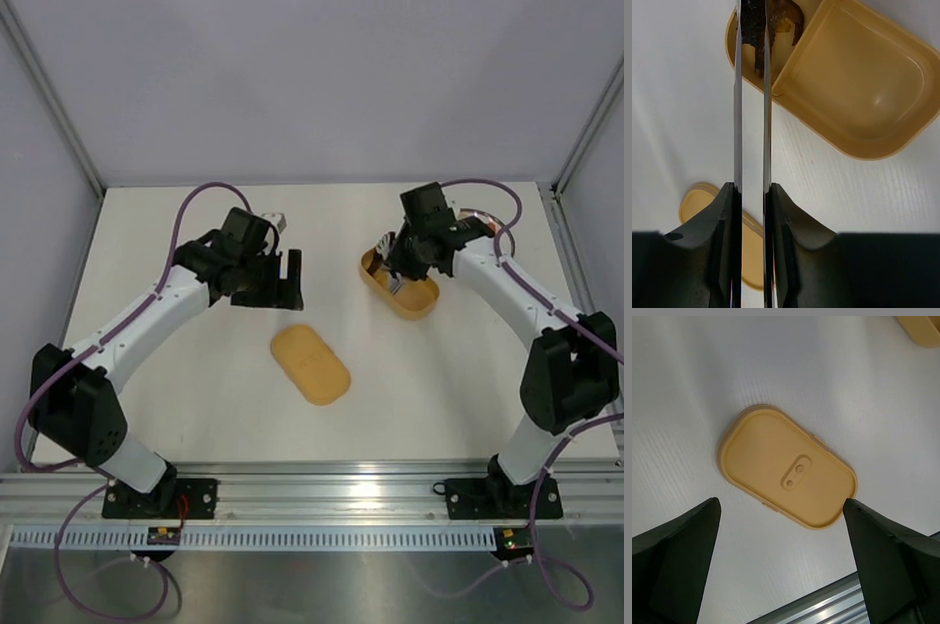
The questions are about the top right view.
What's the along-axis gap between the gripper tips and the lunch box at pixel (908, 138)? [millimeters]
62 mm
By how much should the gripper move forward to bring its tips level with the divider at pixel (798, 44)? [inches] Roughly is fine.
5 in
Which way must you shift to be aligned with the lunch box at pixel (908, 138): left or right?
right
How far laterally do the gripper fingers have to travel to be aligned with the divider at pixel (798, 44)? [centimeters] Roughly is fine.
right 4 cm
